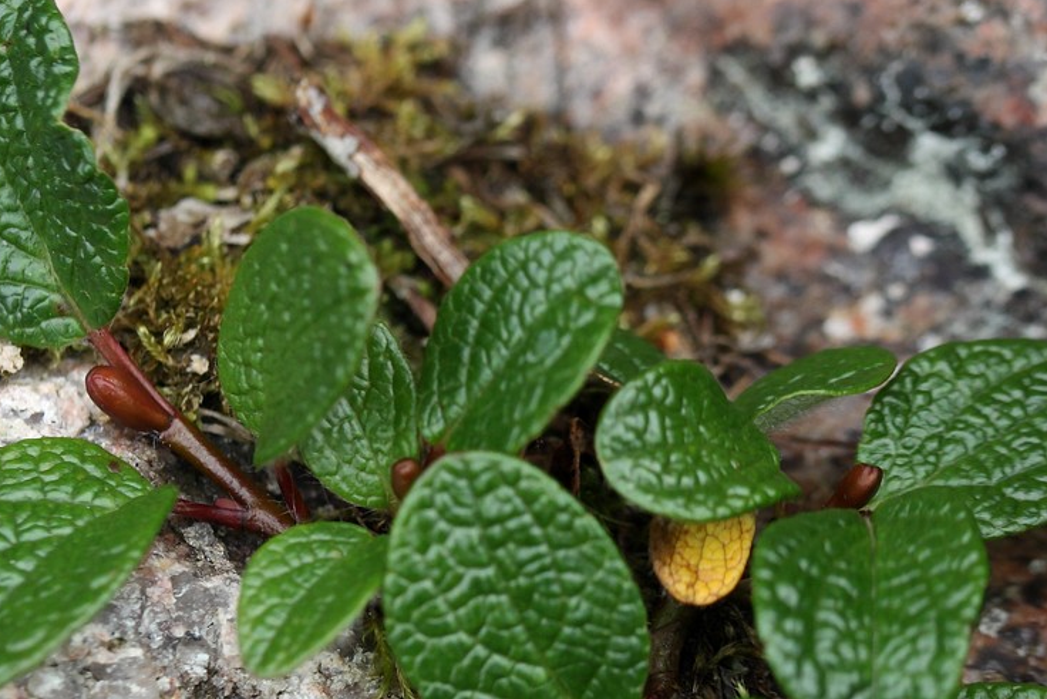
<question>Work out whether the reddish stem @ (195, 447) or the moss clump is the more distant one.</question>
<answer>The moss clump</answer>
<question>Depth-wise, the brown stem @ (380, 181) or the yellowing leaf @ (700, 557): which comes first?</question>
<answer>The yellowing leaf</answer>
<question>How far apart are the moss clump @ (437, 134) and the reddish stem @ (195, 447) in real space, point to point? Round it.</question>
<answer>Roughly 2 in</answer>
